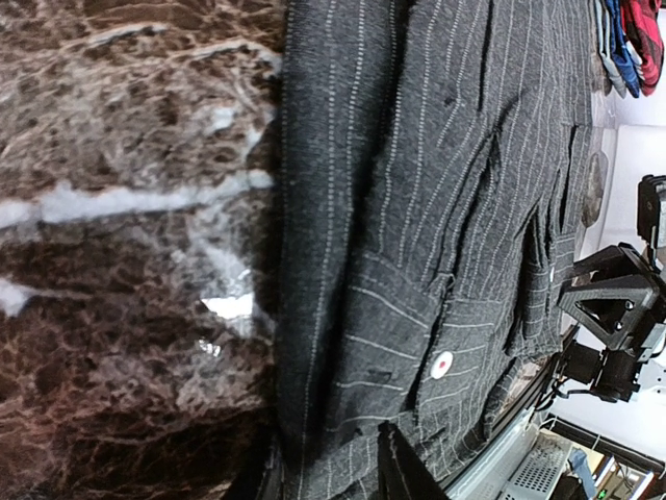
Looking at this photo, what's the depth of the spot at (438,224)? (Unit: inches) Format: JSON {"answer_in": 4}
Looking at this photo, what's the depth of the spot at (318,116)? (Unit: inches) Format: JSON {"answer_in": 3}
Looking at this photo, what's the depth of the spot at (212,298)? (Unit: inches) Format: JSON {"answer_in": 3}
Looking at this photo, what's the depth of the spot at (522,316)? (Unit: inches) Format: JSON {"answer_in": 8}
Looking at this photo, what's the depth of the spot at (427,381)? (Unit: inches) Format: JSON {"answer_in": 5}
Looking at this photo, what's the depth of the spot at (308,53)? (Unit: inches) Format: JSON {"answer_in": 3}
